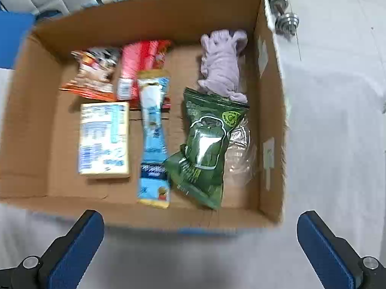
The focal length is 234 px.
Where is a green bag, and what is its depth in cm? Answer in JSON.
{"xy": [205, 150], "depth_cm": 25.3}
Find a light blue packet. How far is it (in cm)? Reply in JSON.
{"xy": [154, 130], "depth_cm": 27.5}
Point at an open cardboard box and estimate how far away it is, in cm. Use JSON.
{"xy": [23, 99], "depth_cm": 25.8}
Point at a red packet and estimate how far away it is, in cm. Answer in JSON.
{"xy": [140, 65], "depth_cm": 29.5}
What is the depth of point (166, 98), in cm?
30.4
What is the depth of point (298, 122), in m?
0.295
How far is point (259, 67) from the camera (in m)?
0.271
